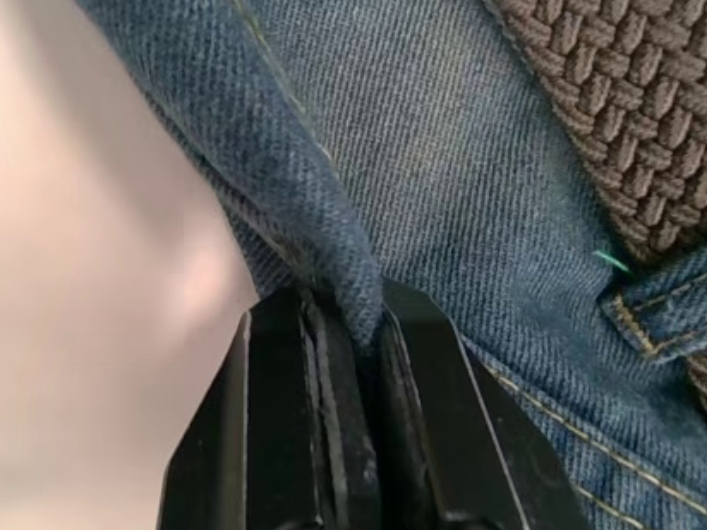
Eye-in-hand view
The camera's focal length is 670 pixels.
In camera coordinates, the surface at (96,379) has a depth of 9.4cm.
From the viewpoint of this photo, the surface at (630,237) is 10.5cm away.
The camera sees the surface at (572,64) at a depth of 9.8cm.
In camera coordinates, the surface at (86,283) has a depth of 9.3cm.
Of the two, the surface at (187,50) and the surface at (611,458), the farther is the surface at (611,458).
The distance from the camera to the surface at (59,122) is 9.0cm.
